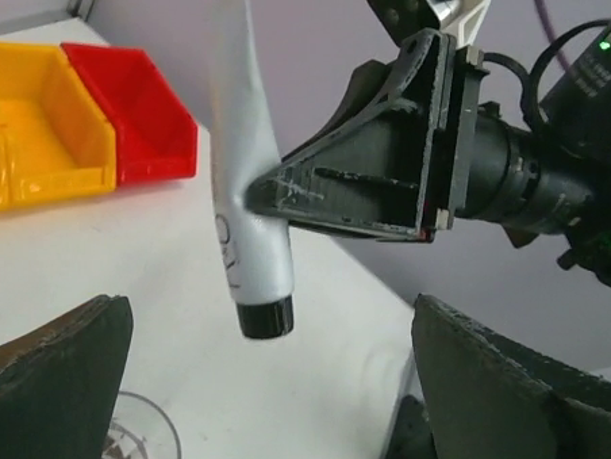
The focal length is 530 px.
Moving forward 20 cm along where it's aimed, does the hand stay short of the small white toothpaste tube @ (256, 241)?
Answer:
no
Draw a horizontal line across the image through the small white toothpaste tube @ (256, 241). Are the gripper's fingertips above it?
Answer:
no
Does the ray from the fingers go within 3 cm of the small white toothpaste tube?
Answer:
no
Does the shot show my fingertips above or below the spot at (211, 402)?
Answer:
above
